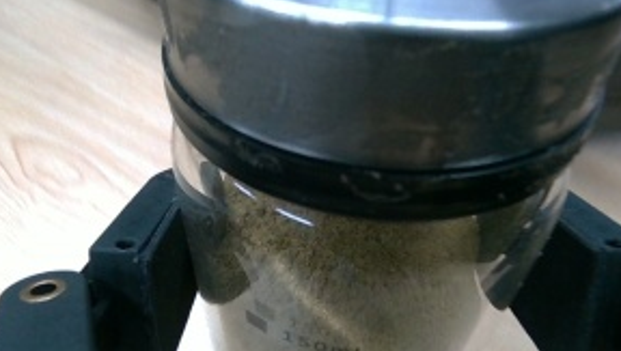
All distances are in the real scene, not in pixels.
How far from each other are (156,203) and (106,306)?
2.0 cm

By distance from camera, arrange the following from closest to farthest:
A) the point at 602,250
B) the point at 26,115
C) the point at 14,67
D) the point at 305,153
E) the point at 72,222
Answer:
1. the point at 305,153
2. the point at 602,250
3. the point at 72,222
4. the point at 26,115
5. the point at 14,67

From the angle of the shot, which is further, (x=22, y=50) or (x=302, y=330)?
(x=22, y=50)

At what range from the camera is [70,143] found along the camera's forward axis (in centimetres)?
24.0

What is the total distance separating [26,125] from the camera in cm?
24.8

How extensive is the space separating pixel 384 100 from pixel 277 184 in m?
0.02

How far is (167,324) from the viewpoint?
0.256 feet

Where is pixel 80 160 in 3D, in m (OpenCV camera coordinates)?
(-0.115, -0.008, 0.232)

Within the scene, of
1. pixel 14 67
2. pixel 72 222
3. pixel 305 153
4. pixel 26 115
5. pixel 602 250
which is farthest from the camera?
pixel 14 67

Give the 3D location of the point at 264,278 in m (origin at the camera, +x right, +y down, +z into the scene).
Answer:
(-0.007, 0.015, 0.067)

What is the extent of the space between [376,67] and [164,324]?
56 millimetres

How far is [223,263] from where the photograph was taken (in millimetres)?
71

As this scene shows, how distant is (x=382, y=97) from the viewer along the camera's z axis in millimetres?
48

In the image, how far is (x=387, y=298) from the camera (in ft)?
0.21

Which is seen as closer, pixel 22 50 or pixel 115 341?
pixel 115 341

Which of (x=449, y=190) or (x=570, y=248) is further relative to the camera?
(x=570, y=248)

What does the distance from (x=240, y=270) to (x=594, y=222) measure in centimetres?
5.9

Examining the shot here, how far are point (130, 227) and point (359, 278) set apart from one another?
0.04 m

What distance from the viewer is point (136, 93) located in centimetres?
27.8

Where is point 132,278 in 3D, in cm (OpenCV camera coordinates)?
(-2.7, 1.6, 7.1)

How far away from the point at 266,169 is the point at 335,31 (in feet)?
0.06

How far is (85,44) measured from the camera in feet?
1.04

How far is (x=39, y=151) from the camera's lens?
234mm
